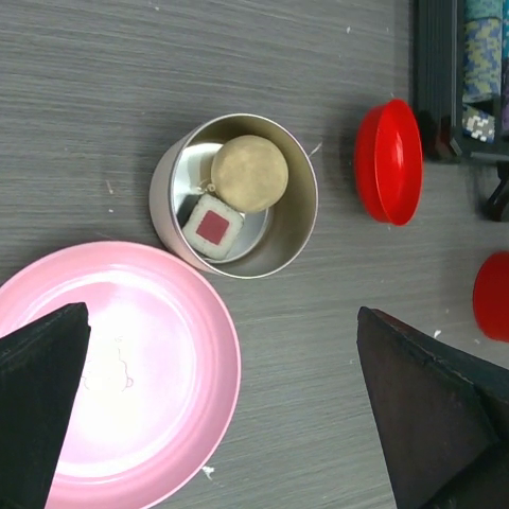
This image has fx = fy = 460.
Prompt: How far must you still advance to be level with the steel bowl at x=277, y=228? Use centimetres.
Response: approximately 18.2 cm

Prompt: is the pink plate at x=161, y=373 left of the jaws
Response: yes

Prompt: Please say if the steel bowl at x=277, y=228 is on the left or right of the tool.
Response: right

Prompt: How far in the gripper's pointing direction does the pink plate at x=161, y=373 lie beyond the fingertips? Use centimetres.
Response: approximately 7.9 cm

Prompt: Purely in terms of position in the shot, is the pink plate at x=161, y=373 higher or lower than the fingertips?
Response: lower

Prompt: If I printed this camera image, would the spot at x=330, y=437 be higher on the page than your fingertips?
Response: no

